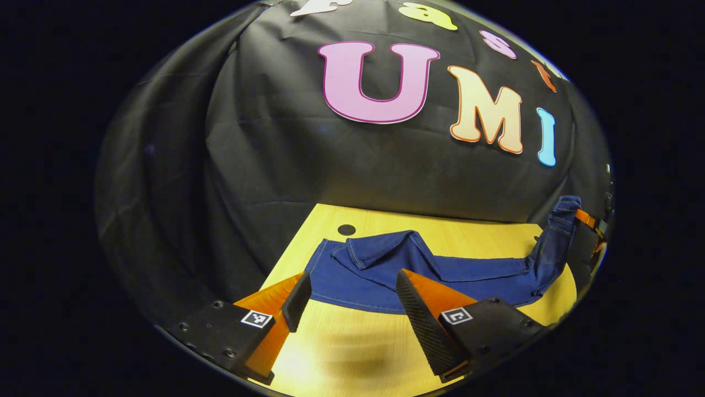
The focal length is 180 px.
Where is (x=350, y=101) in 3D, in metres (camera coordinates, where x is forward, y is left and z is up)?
(0.382, 0.003, 0.286)

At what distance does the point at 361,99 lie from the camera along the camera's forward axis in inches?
14.72

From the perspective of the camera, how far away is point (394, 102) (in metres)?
0.368

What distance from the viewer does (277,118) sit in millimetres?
424

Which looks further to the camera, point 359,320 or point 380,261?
point 380,261

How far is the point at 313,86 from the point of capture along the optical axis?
35.9cm

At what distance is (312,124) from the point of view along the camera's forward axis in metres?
0.435

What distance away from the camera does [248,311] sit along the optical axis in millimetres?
63

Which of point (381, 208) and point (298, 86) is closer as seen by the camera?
point (298, 86)

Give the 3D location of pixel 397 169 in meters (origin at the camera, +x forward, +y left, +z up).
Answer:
(0.487, -0.133, 0.103)

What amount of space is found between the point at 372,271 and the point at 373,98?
46.5cm

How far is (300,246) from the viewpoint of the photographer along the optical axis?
421 millimetres

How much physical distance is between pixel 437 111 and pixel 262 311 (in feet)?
1.700

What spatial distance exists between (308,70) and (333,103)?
0.133m

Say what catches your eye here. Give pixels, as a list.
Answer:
- yellow wooden table (341, 353)

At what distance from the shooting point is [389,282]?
0.324m

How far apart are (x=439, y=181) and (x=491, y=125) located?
0.267 metres
